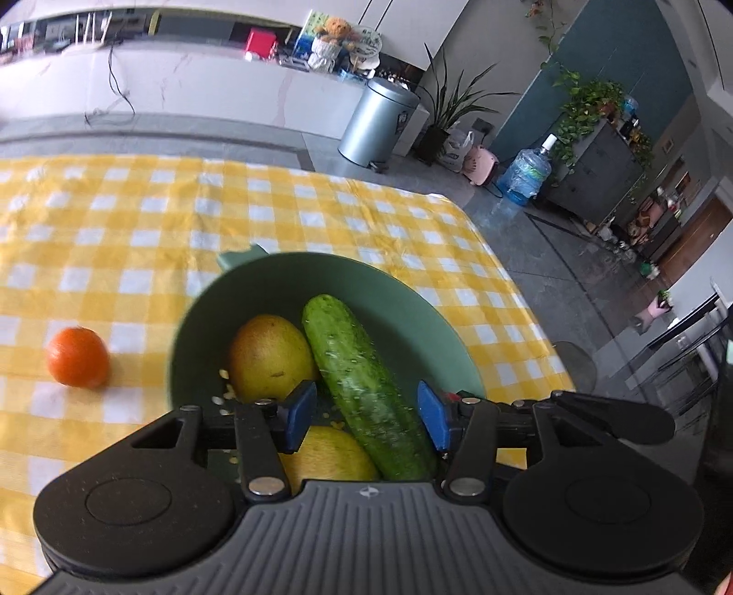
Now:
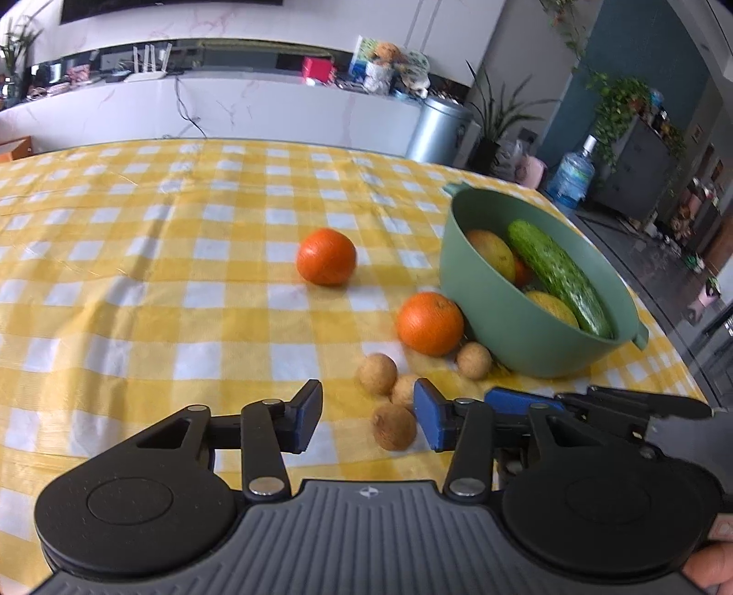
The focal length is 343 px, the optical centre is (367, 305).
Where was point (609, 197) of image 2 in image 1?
[563, 198]
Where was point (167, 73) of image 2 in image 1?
[105, 44]
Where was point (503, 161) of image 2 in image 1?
[450, 151]
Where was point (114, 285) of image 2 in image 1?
out of view
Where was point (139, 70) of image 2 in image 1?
[78, 40]
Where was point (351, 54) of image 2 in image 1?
[298, 28]
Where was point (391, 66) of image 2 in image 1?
[339, 43]
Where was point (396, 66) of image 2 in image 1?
[344, 44]
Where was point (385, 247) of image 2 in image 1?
[173, 321]
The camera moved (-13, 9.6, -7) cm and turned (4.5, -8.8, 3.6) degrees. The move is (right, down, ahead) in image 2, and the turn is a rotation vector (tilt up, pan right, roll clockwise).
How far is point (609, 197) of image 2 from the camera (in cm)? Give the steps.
In image 1: (563, 198)
Lens distortion: too large to triangulate
Depth ≈ 226.4 cm
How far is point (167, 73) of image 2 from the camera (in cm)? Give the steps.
In image 1: (105, 44)
Lens distortion: too large to triangulate
Depth ≈ 112.8 cm
